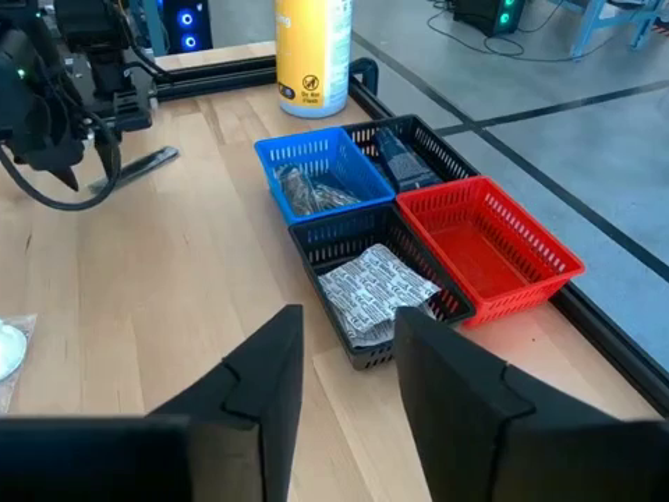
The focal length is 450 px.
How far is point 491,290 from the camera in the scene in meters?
0.452

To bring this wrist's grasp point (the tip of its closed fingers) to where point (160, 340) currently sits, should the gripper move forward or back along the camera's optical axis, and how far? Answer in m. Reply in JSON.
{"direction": "forward", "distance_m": 0.286}

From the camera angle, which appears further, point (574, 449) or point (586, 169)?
point (586, 169)

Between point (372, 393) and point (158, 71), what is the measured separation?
2.055ft

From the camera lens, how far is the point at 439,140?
22.00 inches

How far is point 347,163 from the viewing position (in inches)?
21.46

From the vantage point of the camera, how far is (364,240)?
47.6cm

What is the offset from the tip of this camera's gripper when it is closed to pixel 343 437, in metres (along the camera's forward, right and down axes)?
(0.233, 0.002, 0.123)

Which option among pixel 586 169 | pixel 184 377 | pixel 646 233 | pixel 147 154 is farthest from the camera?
pixel 586 169

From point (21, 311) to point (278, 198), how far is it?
0.268 meters

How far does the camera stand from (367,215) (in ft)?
1.510

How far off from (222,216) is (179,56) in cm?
47.2

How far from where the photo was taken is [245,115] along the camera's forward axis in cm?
69.5

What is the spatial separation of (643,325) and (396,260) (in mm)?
1394

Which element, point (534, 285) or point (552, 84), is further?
point (552, 84)

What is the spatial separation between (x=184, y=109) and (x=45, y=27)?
322mm

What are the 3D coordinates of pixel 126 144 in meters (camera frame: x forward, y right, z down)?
(0.626, -0.297, -0.152)

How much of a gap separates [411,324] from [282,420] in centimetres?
3.6

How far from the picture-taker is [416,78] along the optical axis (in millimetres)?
2759

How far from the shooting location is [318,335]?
0.409 m

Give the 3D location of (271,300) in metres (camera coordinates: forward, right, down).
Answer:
(0.434, -0.062, 0.048)

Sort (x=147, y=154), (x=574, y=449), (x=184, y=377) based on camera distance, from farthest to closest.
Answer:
(x=147, y=154), (x=184, y=377), (x=574, y=449)

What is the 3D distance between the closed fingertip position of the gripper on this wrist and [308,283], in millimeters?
346

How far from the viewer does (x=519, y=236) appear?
46.4 cm

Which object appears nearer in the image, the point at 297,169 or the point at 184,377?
the point at 184,377

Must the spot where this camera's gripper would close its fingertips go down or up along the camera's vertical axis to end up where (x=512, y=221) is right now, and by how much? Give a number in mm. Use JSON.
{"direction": "up", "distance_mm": 49}

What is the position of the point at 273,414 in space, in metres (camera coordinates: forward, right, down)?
(0.065, -0.009, 0.024)
